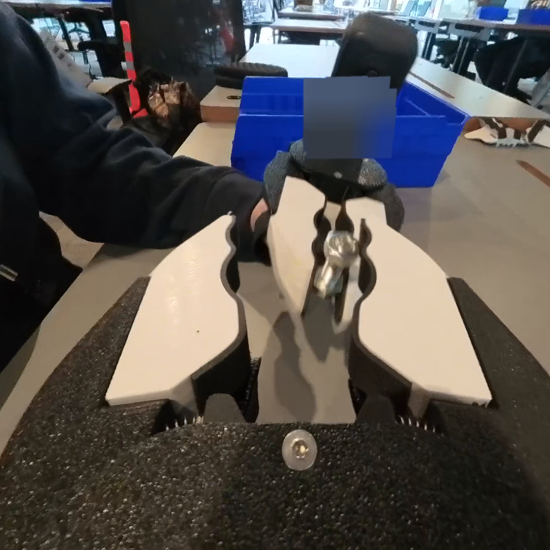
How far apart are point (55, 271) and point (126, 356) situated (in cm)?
26.9

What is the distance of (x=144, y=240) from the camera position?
0.314m

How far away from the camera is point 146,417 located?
0.062m

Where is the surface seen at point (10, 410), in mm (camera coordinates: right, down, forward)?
(-160, 80, 210)

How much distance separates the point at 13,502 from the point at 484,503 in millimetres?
70

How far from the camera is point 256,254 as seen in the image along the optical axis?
0.291 meters

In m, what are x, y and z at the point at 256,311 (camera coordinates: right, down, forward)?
(-0.013, 0.027, 0.258)

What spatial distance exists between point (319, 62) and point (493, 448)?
1.270m

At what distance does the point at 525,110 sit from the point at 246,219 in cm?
73.6

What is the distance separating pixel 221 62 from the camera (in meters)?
1.205

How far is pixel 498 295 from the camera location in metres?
0.261

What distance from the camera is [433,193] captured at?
15.44 inches

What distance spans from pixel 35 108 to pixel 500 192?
54.7 cm

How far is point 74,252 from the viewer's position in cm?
34.9

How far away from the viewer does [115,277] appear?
290mm

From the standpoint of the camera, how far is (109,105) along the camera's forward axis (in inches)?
12.47

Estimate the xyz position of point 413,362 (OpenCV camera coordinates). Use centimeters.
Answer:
(3.1, 1.9, 6.6)
